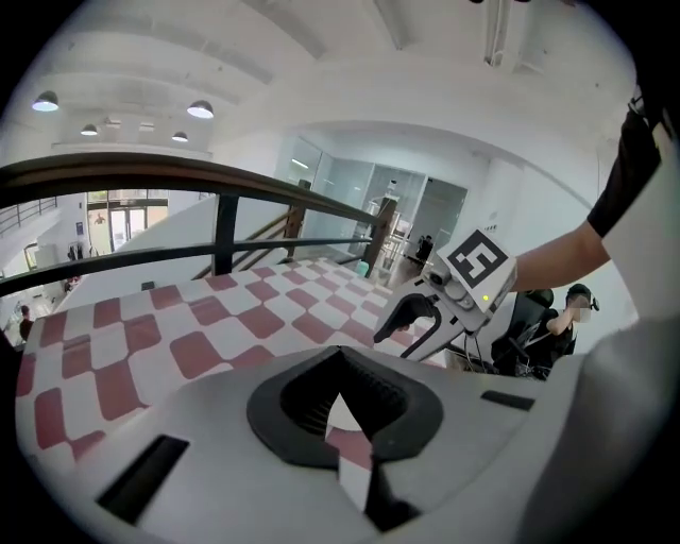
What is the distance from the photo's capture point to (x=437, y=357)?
0.329 metres

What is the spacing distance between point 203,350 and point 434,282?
351mm

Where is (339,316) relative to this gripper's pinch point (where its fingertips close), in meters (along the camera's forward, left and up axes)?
(0.287, 0.000, -0.065)

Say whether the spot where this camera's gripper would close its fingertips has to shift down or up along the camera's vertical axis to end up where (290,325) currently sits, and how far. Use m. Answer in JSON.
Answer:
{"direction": "down", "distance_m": 0.064}

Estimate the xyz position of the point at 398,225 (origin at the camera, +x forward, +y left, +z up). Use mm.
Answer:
(3243, -1342, 942)

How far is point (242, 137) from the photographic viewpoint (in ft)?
9.249

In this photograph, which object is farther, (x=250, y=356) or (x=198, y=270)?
(x=198, y=270)

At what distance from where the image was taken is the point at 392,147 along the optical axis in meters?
2.643

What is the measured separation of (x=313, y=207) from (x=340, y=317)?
49.6 cm

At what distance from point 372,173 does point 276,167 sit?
2013mm

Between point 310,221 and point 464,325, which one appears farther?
point 310,221

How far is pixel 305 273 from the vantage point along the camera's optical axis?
0.568 meters

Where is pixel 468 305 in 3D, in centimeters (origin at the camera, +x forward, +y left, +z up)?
(14.9, -14.9, -4.1)

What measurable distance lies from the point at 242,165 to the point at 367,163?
285.3 cm

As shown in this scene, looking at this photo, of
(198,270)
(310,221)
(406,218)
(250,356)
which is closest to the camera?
(250,356)

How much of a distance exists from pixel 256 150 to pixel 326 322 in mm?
3937

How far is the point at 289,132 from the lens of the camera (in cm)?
236.6

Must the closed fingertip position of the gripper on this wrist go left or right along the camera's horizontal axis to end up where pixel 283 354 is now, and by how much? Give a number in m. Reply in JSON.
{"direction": "left", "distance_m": 0.098}

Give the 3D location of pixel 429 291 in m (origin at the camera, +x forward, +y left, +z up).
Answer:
(0.199, -0.127, -0.030)

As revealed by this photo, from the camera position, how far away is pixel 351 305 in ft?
1.521

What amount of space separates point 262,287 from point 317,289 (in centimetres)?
16.1

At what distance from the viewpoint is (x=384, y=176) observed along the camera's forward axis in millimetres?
3115

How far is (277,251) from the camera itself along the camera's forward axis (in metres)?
2.514

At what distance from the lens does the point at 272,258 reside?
2.484 m

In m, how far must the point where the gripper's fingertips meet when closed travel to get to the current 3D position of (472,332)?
0.150

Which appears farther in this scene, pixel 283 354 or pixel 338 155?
pixel 338 155

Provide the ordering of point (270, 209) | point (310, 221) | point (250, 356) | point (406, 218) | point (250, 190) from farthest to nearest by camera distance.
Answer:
point (310, 221) → point (406, 218) → point (270, 209) → point (250, 190) → point (250, 356)
